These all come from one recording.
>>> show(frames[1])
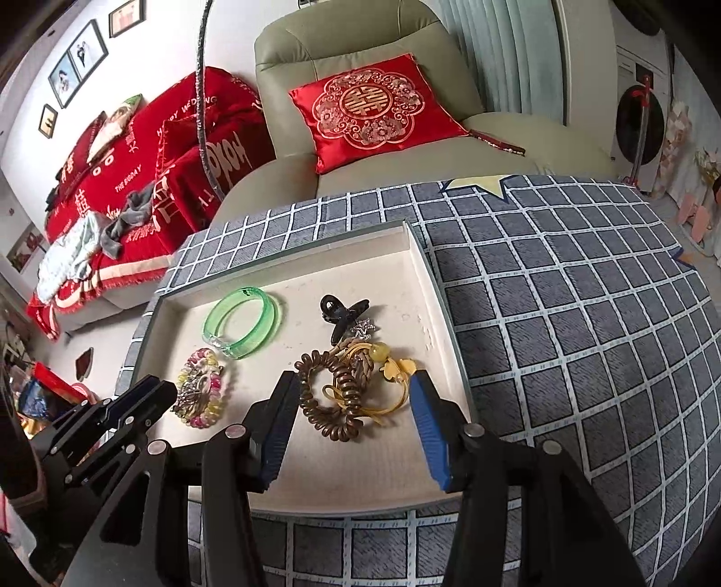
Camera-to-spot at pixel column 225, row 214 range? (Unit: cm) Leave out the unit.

53.1

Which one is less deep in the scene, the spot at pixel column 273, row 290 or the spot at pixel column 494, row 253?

spot at pixel column 494, row 253

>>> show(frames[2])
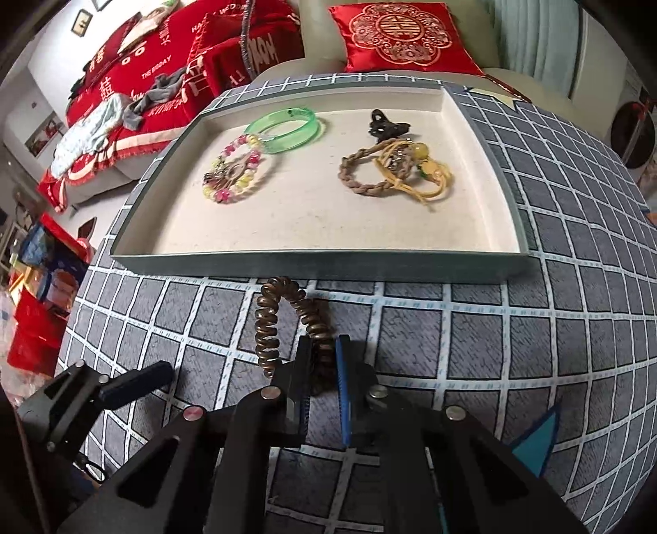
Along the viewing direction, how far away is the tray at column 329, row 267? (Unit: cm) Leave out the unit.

13.0

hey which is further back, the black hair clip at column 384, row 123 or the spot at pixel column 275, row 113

spot at pixel column 275, row 113

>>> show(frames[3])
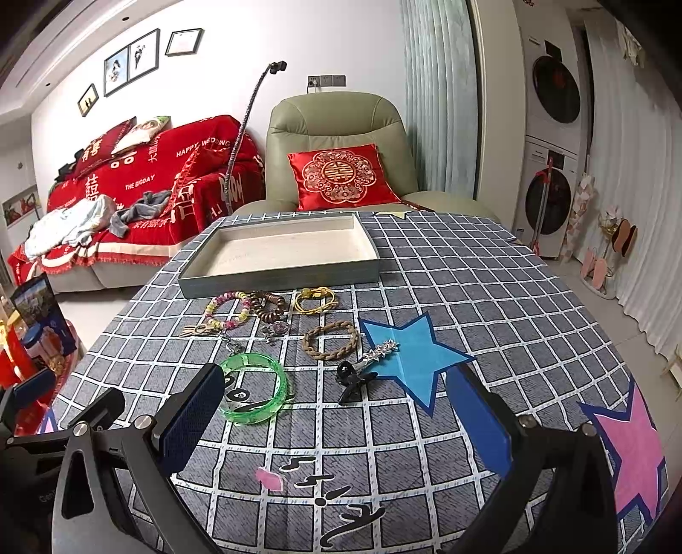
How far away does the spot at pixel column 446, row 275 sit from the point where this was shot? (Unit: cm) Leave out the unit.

37.5

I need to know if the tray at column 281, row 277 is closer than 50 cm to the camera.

Yes.

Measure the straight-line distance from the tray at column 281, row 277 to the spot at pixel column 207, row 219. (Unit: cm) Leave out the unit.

80.1

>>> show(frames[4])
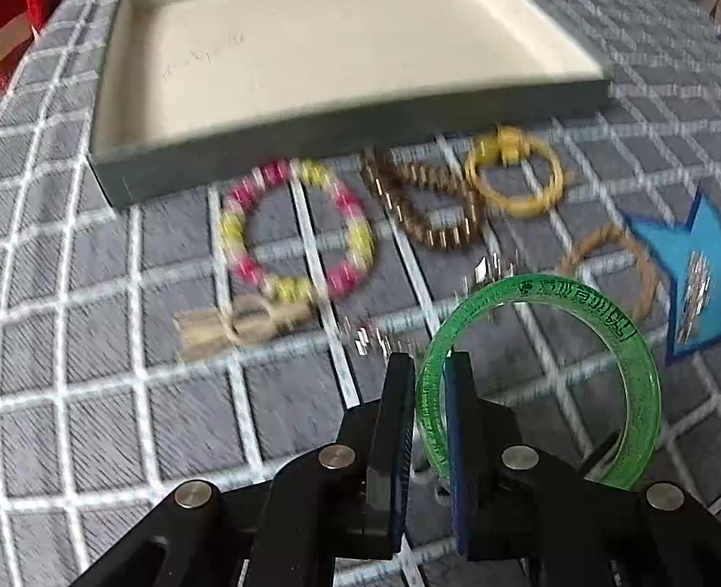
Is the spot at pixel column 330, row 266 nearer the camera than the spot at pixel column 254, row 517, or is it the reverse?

spot at pixel column 254, row 517

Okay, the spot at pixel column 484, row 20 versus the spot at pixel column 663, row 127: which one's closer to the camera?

spot at pixel column 663, row 127

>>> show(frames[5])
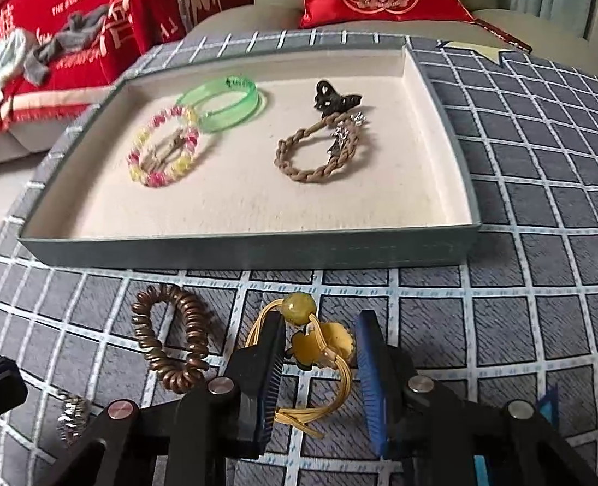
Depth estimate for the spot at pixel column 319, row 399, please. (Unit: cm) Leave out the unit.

13.9

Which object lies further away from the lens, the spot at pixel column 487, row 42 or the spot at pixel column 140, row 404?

spot at pixel column 487, row 42

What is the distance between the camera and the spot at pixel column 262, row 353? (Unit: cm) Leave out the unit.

9.6

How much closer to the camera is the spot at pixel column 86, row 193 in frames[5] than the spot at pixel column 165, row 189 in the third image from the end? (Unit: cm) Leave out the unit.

115.2

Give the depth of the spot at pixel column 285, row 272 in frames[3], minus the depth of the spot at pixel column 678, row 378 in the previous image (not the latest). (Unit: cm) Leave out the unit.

16.6

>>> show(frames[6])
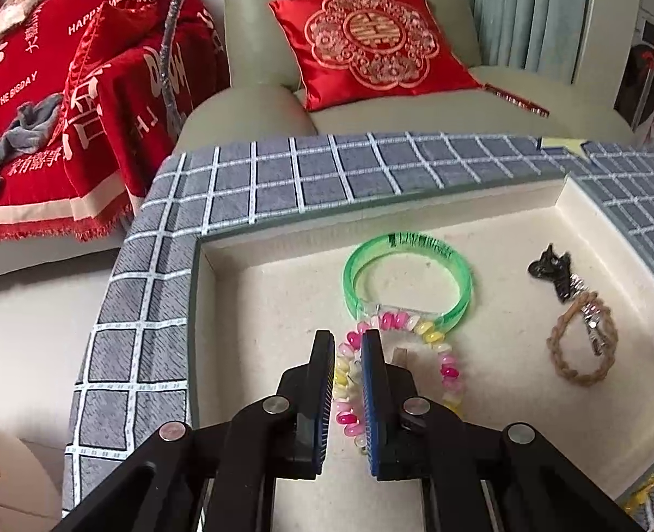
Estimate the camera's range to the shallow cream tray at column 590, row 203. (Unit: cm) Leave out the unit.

20.2

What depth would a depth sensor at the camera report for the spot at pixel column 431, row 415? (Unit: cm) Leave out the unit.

7.5

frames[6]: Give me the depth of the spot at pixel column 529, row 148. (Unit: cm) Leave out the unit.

31.0

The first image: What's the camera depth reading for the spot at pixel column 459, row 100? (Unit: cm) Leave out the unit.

69.2

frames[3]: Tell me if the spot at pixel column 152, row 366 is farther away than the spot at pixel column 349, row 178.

No.

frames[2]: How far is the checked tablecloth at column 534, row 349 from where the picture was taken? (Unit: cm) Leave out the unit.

10.4

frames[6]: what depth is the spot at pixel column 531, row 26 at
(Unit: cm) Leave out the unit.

68.1

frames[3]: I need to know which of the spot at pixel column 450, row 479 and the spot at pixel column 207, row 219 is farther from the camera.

spot at pixel column 207, row 219

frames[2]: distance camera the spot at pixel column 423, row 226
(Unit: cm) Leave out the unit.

14.9

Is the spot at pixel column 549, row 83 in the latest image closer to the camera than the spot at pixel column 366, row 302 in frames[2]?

No.

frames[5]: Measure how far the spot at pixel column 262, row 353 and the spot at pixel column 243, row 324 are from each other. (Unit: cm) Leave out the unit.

7.1

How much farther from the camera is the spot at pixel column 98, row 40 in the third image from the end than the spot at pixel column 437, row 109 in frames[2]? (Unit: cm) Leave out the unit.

6.9

